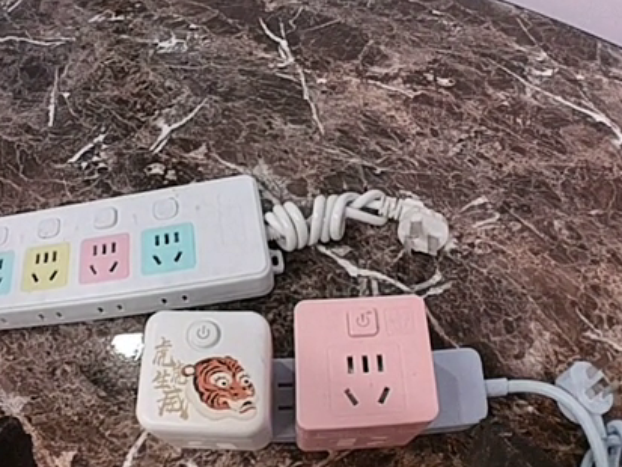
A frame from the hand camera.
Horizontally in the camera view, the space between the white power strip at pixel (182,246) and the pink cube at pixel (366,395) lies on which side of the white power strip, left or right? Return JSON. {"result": "right"}
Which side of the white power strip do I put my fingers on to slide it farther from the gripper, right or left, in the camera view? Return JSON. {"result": "right"}
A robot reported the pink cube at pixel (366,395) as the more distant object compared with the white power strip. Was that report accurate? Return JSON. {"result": "no"}
